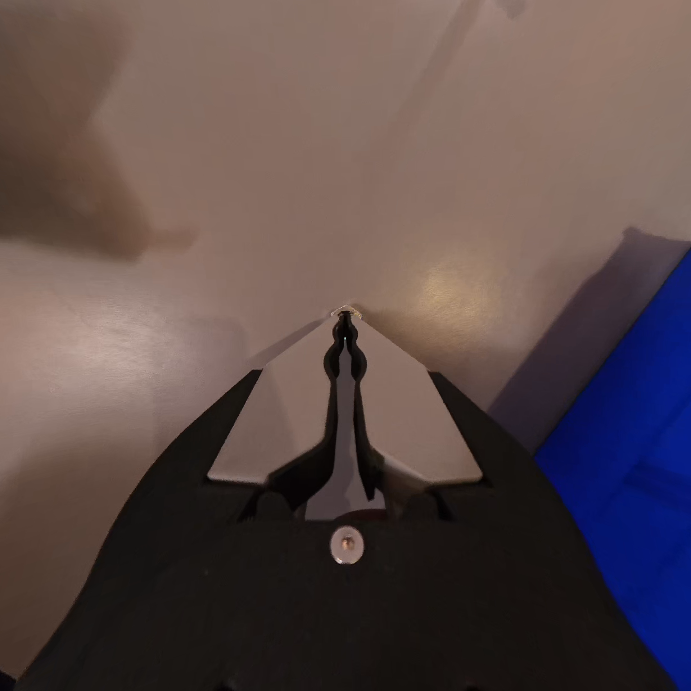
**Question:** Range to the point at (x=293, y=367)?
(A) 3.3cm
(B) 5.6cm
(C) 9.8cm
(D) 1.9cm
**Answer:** C

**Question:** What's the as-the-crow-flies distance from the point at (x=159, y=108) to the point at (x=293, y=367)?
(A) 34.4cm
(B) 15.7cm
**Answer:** B

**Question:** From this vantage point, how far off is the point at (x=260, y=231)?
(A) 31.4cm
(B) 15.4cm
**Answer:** B

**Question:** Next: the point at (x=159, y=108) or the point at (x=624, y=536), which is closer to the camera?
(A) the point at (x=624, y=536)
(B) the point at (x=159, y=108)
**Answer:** A

